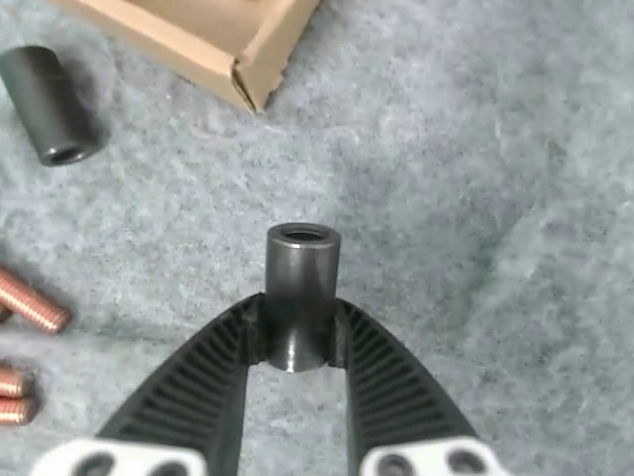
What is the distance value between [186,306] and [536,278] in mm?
118

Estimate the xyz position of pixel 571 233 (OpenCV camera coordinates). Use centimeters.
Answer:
(8.5, 0.0, 14.9)

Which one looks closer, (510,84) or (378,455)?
(378,455)

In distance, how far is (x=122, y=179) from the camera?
15.6 centimetres

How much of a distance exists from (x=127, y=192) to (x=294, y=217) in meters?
0.059

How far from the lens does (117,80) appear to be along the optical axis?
155 millimetres

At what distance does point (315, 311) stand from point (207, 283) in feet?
0.174

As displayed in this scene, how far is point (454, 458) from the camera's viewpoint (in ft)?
0.247

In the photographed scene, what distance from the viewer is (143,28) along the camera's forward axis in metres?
0.115

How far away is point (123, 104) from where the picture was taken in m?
0.155

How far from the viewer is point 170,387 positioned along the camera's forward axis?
0.092m

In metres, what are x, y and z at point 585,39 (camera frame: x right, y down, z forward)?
(0.090, -0.064, 0.147)

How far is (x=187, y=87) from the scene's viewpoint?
154 millimetres

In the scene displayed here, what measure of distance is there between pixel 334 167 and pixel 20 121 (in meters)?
0.111

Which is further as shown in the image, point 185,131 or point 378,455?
point 185,131

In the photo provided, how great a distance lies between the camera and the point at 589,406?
149 millimetres

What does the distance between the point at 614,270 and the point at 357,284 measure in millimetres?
84

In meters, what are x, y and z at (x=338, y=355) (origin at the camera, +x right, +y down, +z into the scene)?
(0.007, 0.031, 0.117)

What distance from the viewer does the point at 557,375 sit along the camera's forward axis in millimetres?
149
